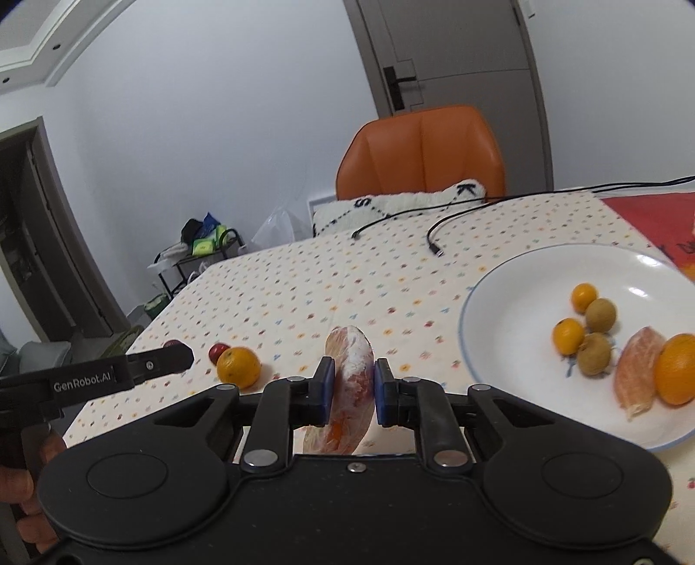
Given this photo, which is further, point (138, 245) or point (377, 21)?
point (138, 245)

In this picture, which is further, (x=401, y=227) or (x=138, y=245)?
(x=138, y=245)

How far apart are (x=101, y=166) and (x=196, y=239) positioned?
3.792 ft

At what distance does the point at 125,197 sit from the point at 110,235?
42.7 centimetres

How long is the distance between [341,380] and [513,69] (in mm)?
1771

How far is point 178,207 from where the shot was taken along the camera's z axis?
6.166 feet

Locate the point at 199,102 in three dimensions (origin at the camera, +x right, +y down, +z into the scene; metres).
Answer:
(-0.922, -1.081, 1.506)

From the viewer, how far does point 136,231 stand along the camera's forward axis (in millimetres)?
2017

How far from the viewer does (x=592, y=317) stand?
188 millimetres

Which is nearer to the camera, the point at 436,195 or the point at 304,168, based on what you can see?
the point at 436,195

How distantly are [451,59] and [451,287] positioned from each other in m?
1.51

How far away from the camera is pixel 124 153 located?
5.550 feet

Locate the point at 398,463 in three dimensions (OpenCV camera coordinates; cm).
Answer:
(0.8, 3.4, 5.7)

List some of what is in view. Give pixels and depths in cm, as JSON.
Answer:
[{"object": "peeled pomelo segment", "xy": [349, 383], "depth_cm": 12.1}, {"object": "white plate", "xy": [521, 278], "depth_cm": 24.6}]

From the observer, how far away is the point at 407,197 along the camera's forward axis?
78.4 centimetres

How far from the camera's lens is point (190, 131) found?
160.1 centimetres

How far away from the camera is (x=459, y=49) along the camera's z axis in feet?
4.01

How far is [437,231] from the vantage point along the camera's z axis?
1.445 ft
